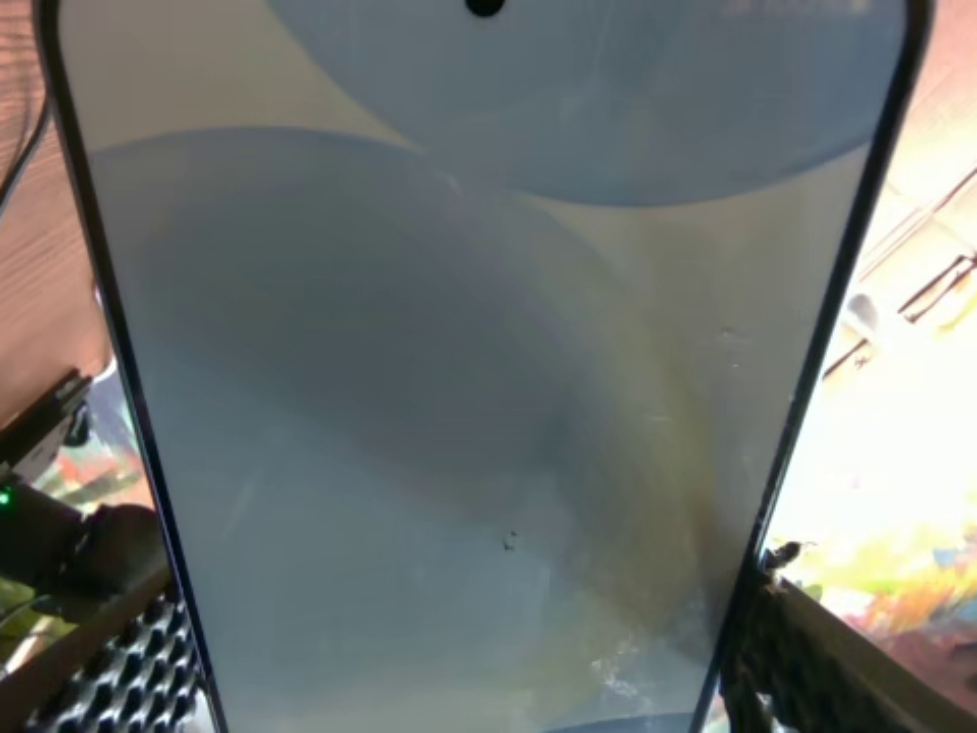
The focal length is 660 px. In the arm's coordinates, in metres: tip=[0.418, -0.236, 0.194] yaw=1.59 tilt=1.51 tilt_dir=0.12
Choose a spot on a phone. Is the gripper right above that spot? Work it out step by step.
Phone: at (477, 220)
Where the gripper would land: (428, 601)
Gap right in the picture ≈ 0.049 m
Gap up in the picture ≈ 0.014 m
Picture right, in the arm's axes = (cos(yaw), sin(yaw)) = (cos(1.59), sin(1.59)) = (-0.019, 1.000)
Picture up, in the arm's axes = (-sin(yaw), cos(yaw)) = (-1.000, -0.019)
Move = gap right × picture right + gap up × picture up = 0.049 × (-0.019, 1.000) + 0.014 × (-1.000, -0.019) = (-0.015, 0.049) m
Goal = tip + move = (0.418, -0.236) + (-0.015, 0.049) = (0.403, -0.187) m
Length of the move = √((-0.015)² + 0.049²) = 0.051 m
Lined up (within 0.02 m)? 0.051 ≥ 0.02, so no
